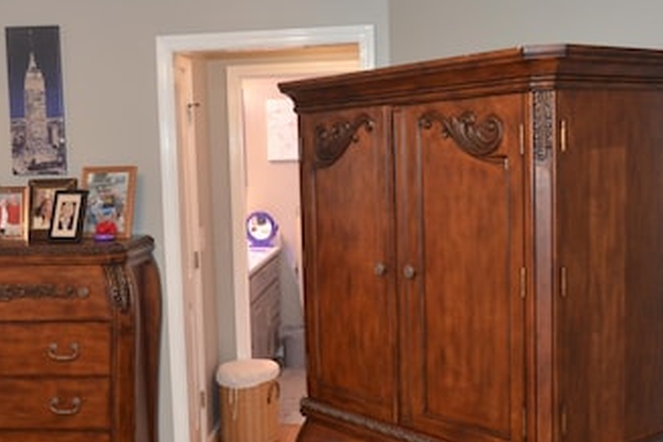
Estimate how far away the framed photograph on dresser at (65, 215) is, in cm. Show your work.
Endpoints: (71, 189), (65, 240)
True size: about 20.4 cm
Size in the image = sqrt((71 - 65)^2 + (240 - 189)^2) = 51 px
Focal length: about 890 px
Distance from the camera = focal length * true size / size in the image = 890 * 20.4 / 51 = 356.0 cm
